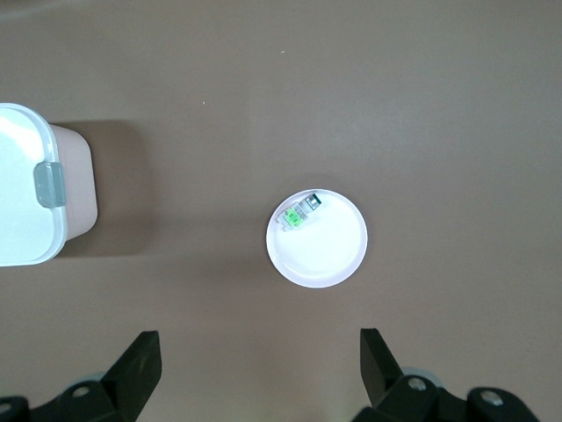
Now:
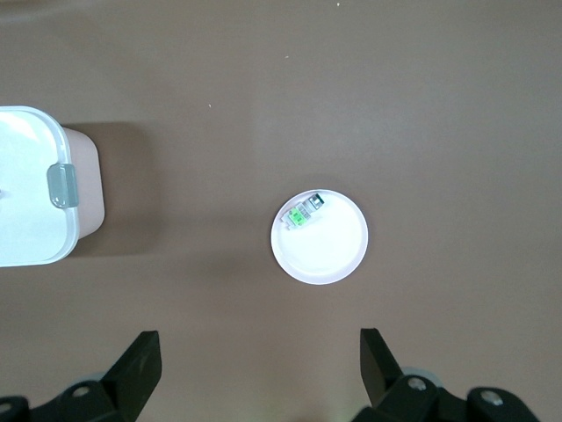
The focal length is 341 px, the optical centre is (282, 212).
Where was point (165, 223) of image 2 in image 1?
[159, 223]
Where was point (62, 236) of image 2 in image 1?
[50, 236]
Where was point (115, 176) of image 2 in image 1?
[108, 175]
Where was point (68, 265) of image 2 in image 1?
[58, 265]
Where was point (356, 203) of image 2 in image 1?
[354, 203]
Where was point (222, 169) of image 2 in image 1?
[217, 168]
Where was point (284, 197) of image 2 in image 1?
[280, 197]
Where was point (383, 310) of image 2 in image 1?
[383, 315]
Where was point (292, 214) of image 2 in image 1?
[288, 214]
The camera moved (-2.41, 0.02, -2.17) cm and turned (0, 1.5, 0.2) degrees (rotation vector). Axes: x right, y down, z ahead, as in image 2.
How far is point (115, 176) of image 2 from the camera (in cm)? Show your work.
Same point in image 1: (108, 175)
Lens distortion: small
Without the rotation = (108, 175) rotated by (0, -1.5, -0.2) degrees = (96, 175)
Shift in x = 96 - 115 = -19 px
Pixels from centre = 96 - 282 = -186 px
Depth = (focal length * move right - pixels from centre * move ahead) / shift = (341 * (-2.41) - (-186) * (-2.17)) / (-19) = (-821.81 - 403.62) / (-19) = -1225.43 / (-19) = 64.5 cm
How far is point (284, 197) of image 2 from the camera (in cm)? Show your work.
Same point in image 1: (280, 197)
Lens distortion: small
Without the rotation = (280, 197) rotated by (0, -1.5, -0.2) degrees = (271, 197)
Shift in x = 271 - 284 = -13 px
Pixels from centre = 271 - 282 = -11 px
Depth = (focal length * move right - pixels from centre * move ahead) / shift = (341 * (-2.41) - (-11) * (-2.17)) / (-13) = (-821.81 - 23.87) / (-13) = -845.68 / (-13) = 65.1 cm
